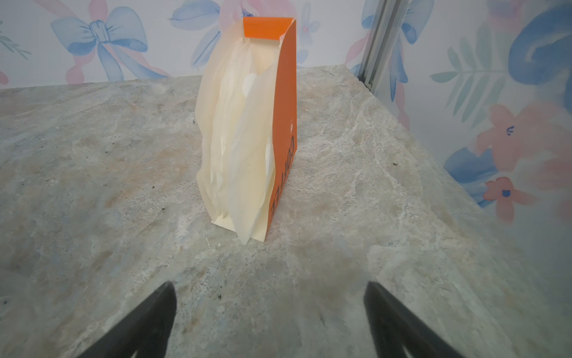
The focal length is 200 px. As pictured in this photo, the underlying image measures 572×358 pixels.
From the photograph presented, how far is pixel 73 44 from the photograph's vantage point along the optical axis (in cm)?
35.0

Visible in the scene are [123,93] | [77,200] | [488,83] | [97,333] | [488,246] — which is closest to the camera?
[97,333]

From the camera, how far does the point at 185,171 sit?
24.1 centimetres

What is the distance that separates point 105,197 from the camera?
217 mm

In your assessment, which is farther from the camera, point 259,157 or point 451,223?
point 451,223

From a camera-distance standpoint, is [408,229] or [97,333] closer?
[97,333]

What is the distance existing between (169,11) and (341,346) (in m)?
0.478

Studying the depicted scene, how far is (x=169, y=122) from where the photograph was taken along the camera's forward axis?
30.4cm

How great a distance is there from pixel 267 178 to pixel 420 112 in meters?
0.341

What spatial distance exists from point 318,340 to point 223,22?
0.446 metres

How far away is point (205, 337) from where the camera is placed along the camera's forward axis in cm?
14.0

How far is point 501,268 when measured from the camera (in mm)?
170

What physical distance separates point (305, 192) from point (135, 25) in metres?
0.397

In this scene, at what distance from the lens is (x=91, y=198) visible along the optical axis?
0.707 feet

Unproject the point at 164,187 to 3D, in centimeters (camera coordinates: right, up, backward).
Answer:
(-11.9, -0.9, -22.6)

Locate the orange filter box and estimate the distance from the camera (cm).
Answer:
(247, 124), 14.3 cm

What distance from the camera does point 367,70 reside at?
0.427 meters

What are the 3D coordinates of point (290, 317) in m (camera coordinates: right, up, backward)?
(0.015, -0.096, -0.148)
